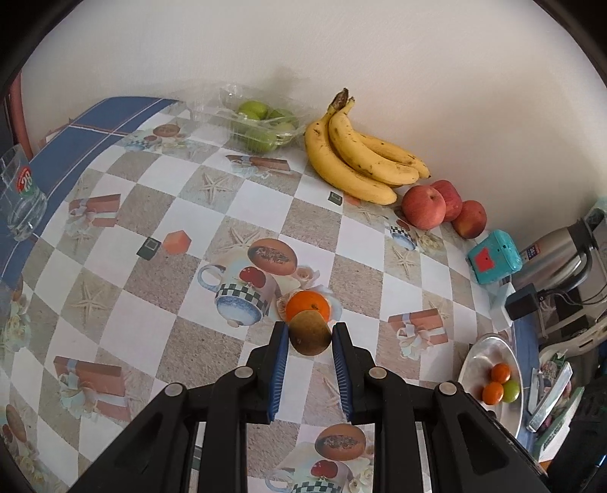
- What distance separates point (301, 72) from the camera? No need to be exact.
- About 0.30 m.
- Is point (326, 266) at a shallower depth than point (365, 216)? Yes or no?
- Yes.
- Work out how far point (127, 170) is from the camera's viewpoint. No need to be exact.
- About 0.22 m.
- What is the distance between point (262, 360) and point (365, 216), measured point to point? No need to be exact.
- About 0.27 m.
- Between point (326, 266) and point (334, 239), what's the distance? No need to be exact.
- About 0.04 m.
